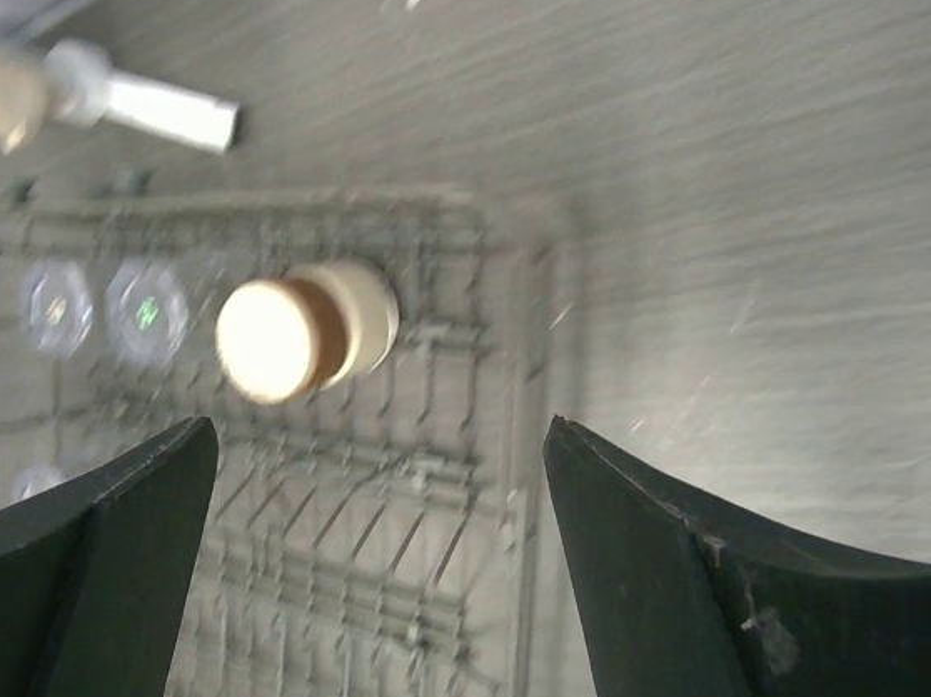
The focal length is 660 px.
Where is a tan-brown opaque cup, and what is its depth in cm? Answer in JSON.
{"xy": [299, 332], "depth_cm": 34.6}
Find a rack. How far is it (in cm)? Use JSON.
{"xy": [357, 607], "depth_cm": 46.0}
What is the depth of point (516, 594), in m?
0.40
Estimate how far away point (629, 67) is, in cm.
33.8
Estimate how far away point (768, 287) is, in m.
0.32
